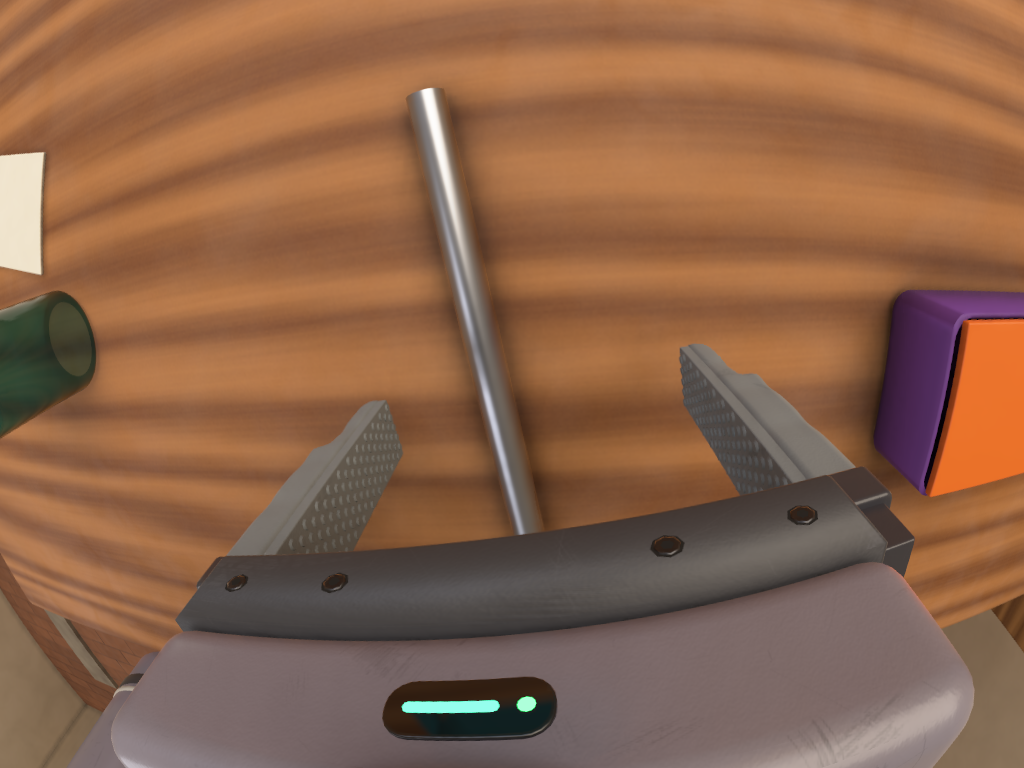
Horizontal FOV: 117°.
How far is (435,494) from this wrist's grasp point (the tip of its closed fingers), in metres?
0.095

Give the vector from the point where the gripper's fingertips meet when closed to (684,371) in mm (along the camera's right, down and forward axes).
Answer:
(52, -12, -16)

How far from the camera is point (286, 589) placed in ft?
0.232

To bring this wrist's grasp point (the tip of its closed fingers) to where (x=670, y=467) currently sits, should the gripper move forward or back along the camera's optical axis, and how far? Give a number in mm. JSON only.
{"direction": "forward", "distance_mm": 50}

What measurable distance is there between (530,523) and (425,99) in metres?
0.192

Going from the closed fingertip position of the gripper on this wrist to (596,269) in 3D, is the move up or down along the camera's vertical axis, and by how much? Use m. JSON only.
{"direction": "up", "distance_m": 0.055}

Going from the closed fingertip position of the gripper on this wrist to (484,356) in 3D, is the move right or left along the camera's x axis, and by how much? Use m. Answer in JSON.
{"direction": "left", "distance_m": 0.020}

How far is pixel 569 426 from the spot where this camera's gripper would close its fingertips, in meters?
0.051

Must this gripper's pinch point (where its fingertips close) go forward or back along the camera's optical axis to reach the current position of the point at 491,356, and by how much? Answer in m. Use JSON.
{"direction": "forward", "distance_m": 0.020}

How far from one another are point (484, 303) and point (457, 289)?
1.2 cm

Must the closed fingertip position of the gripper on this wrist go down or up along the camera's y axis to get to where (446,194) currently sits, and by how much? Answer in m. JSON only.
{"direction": "up", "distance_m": 0.080}

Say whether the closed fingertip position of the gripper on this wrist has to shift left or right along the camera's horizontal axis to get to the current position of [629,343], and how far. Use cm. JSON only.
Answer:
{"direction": "right", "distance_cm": 4.3}

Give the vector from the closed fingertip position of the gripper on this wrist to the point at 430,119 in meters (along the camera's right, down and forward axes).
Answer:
(-0.040, -0.108, -0.014)

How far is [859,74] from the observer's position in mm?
159

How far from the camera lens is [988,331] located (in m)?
0.143

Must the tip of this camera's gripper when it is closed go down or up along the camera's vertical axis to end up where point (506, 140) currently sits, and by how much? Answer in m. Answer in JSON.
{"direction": "up", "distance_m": 0.106}

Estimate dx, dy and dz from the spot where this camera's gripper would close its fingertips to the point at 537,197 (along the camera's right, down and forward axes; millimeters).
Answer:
(2, -83, 10)

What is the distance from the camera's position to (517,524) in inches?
9.25

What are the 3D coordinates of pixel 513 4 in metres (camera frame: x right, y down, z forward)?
(0.001, -0.156, 0.165)
